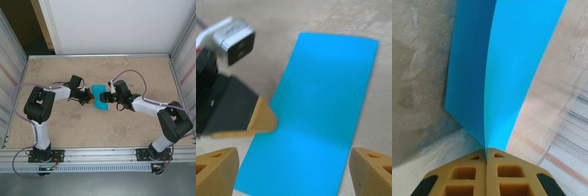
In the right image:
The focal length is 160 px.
Prompt: i need the depth for the paper at (510, 61)
Response: 10.7 cm.

Prompt: In terms of depth, which comes first from the camera: the spot at pixel (450, 142) or the spot at pixel (575, 93)?
Response: The spot at pixel (450, 142).

Prompt: Work out how far the spot at pixel (580, 118) is from the camera's viewpoint.
Response: 62.5 cm.

Prompt: Please give distance of the paper at (510, 61) from the spot at pixel (450, 142).
Response: 6.6 cm.

Prompt: From the camera's viewpoint, is the spot at pixel (511, 153) closer in than the spot at pixel (484, 153)? Write 1 for yes and 0 for no.
Response: 0

